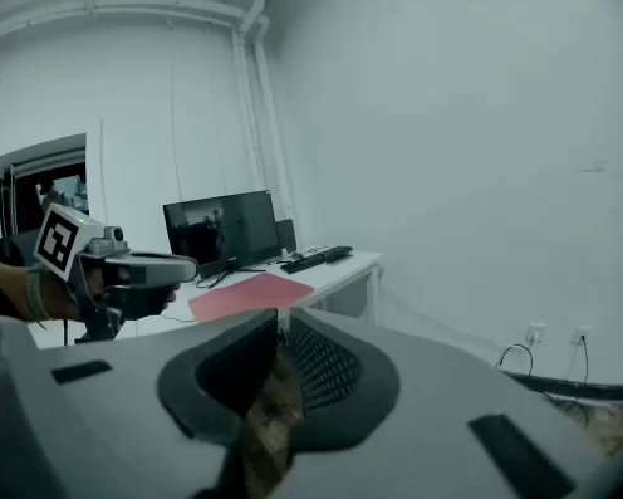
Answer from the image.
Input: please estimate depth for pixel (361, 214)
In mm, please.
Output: About 1162 mm
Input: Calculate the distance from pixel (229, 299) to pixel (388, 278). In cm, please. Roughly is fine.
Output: About 90 cm
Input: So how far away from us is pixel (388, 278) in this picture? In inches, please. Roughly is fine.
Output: About 45 in
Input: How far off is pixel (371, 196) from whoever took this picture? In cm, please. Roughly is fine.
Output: About 107 cm
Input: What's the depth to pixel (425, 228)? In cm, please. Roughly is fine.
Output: About 91 cm
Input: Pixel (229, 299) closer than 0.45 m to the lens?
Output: No
